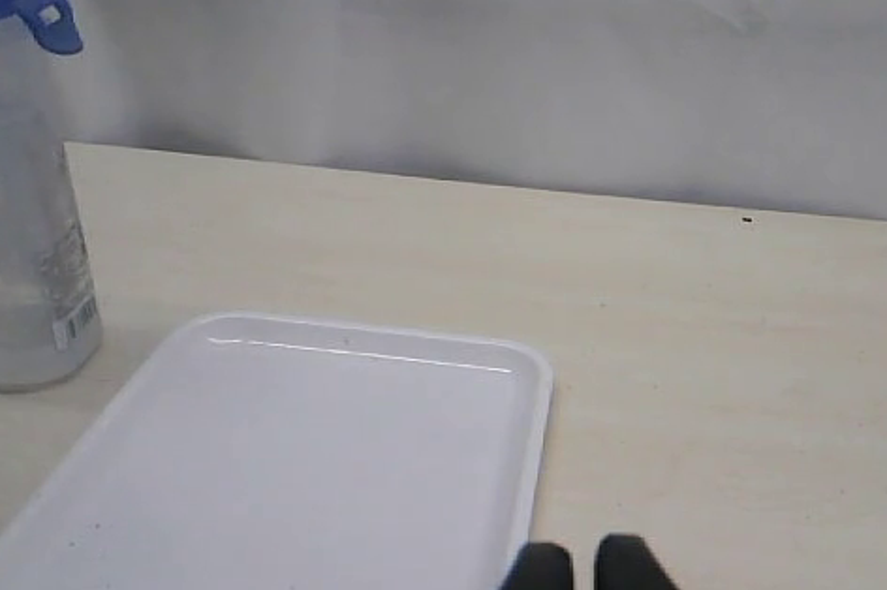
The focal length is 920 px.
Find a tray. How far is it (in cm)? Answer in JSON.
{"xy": [292, 513], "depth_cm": 37.5}
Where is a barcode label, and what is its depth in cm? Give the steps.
Location: (70, 326)
Endpoints: (55, 341), (95, 301)
Apparent span = sqrt((95 - 55)^2 + (341 - 301)^2) = 57 px
Actual span ≈ 2.8 cm
Depth = focal length * actual span / apparent span = 920 * 2.8 / 57 = 45.2 cm
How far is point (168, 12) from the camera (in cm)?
63.0
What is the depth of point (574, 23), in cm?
61.6
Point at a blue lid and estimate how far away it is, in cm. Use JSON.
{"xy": [53, 32], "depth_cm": 39.0}
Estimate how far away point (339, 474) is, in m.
0.40
